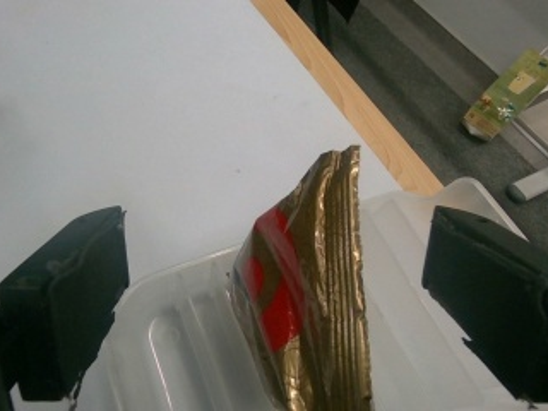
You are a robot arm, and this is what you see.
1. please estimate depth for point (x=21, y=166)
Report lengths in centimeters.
28.3
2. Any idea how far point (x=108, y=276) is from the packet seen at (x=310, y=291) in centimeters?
4.8
